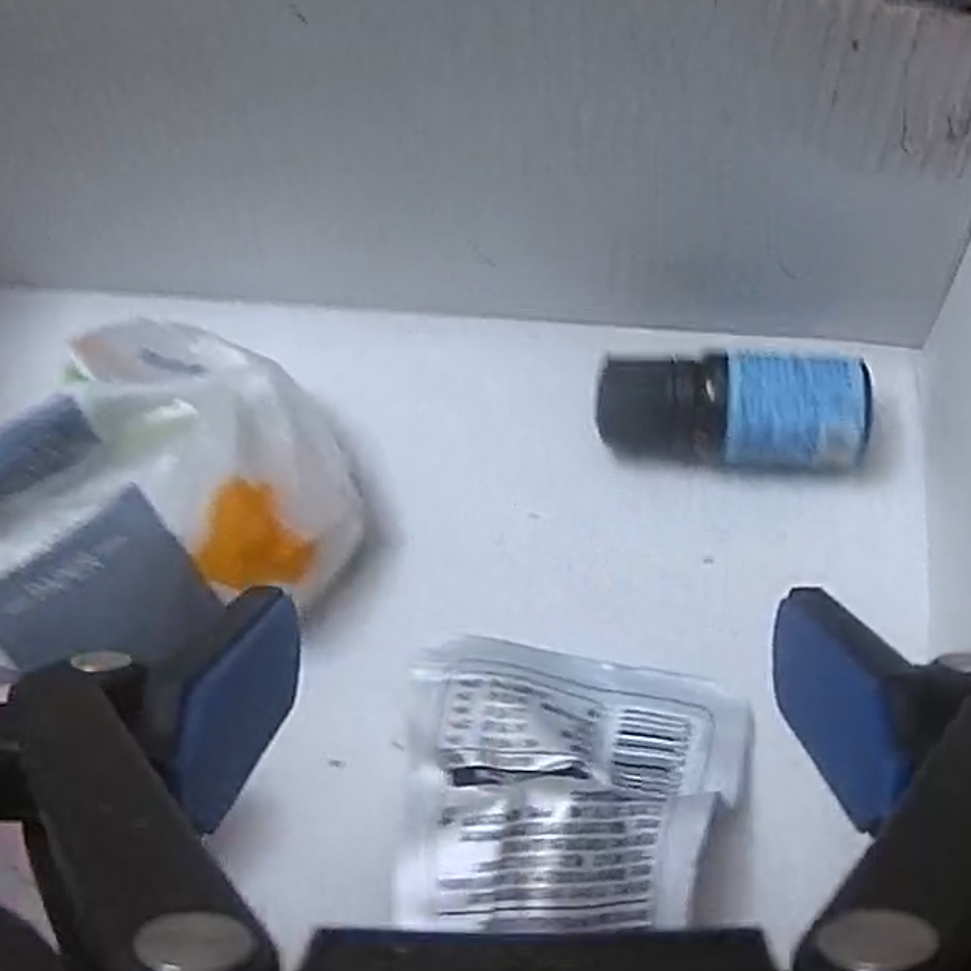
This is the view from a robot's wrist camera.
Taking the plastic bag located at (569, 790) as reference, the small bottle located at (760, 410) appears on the right side in the photo.
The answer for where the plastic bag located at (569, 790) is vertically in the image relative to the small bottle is down.
